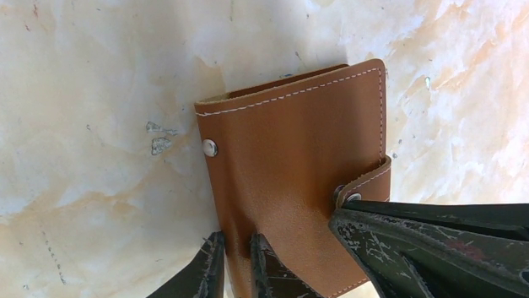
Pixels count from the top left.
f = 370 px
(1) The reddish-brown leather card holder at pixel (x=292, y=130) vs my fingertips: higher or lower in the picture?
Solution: higher
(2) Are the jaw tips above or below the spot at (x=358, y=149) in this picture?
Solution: below
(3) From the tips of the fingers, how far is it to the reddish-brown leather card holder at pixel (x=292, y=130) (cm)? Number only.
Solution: 5.0
